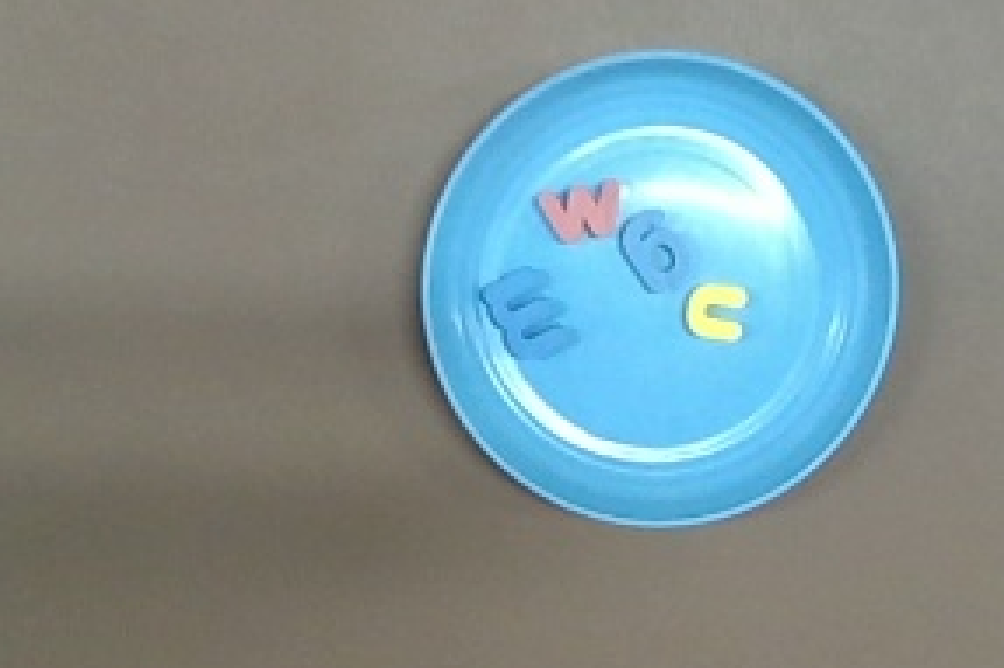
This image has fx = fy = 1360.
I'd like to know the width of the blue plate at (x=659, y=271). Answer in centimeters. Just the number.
19.7
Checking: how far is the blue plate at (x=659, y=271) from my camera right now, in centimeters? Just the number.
57.9
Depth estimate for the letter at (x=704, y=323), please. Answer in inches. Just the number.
22.9
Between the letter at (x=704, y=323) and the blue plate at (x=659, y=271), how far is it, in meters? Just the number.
0.030
